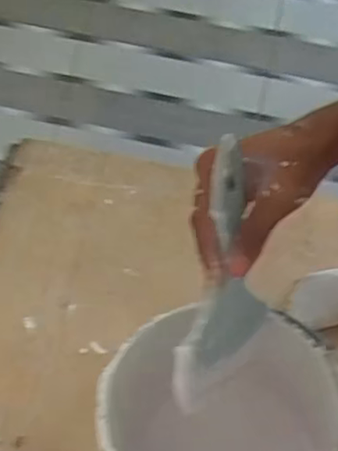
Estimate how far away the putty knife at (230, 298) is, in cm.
43.2
